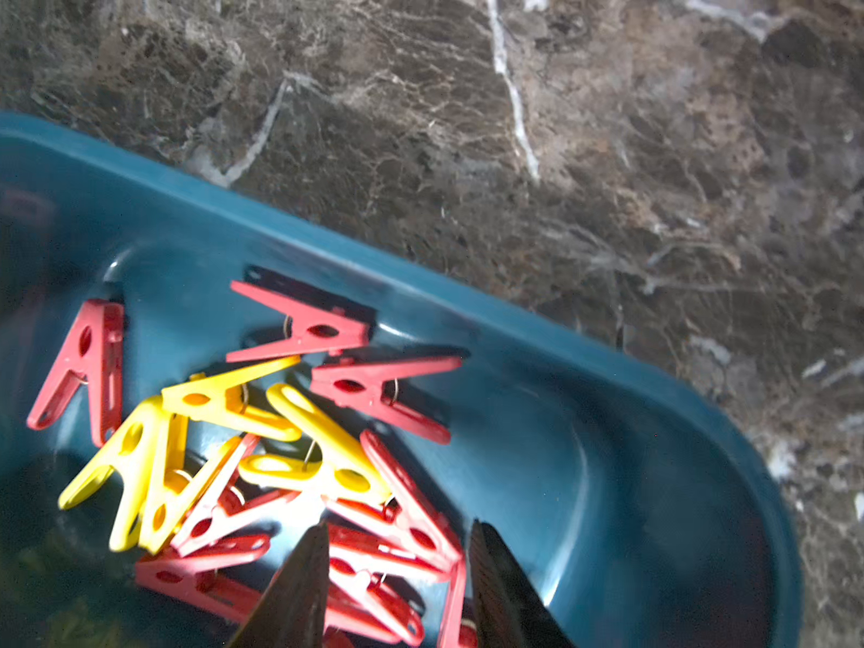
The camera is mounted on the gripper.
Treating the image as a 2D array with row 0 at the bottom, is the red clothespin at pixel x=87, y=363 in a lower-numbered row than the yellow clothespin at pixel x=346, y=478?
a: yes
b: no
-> b
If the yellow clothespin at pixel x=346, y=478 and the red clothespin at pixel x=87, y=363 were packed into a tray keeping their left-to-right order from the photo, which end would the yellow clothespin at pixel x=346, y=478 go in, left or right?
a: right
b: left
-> a
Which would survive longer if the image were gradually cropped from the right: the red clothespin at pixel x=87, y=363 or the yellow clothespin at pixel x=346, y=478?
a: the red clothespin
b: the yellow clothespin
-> a
